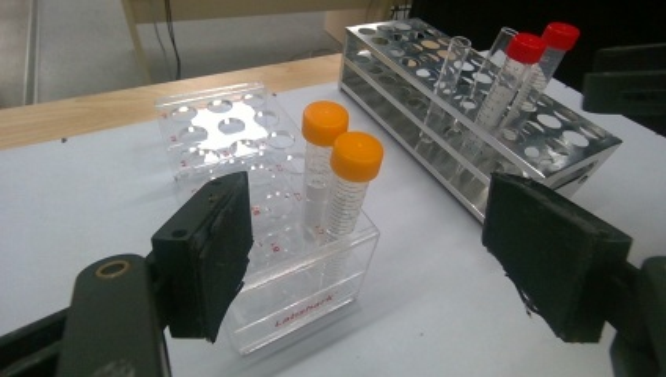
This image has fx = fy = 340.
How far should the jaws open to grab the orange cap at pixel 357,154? Around 20 mm
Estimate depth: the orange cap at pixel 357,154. Around 135 mm
